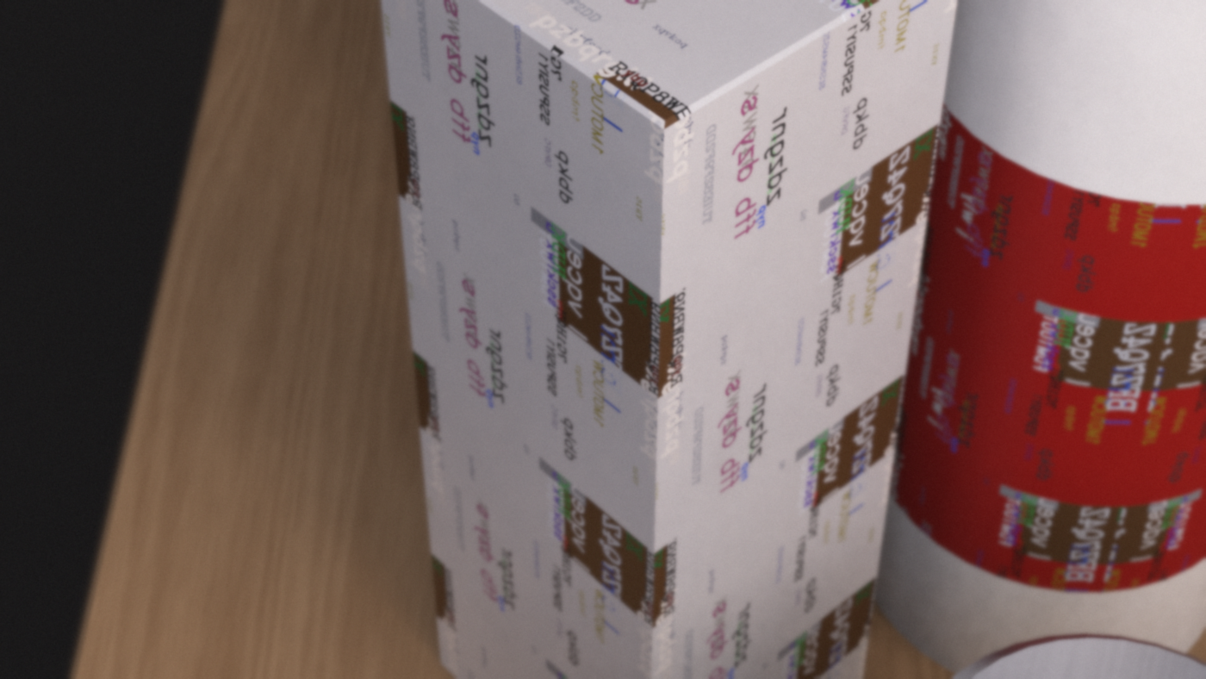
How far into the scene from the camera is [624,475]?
40.1 centimetres

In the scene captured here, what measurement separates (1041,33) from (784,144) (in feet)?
0.20

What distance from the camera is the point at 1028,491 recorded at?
1.530ft

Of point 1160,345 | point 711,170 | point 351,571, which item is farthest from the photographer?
point 351,571

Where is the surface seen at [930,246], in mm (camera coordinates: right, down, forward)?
(67, -19, 448)

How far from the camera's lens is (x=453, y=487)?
0.46 metres

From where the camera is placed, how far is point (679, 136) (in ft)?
1.11

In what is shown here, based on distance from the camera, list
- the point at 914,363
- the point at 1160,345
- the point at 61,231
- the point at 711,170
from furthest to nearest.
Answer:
1. the point at 61,231
2. the point at 914,363
3. the point at 1160,345
4. the point at 711,170

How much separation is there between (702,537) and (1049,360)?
3.17 inches

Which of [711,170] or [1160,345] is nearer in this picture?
[711,170]

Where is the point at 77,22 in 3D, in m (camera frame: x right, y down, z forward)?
(-0.409, -0.246, 1.709)

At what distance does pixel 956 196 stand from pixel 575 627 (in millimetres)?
117

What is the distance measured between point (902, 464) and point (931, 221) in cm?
7.2

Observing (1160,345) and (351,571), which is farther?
(351,571)

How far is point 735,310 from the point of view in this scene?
1.245 feet

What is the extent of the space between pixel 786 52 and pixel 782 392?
82mm

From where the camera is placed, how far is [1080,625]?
1.621 ft

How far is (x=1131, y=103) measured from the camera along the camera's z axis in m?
0.39

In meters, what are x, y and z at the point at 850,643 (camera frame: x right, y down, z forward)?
(0.056, 0.069, 0.497)

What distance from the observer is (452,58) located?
0.37 meters

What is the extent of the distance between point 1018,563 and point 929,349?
56 mm

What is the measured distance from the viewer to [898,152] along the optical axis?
0.39 meters

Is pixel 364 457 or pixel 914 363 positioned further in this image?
pixel 364 457
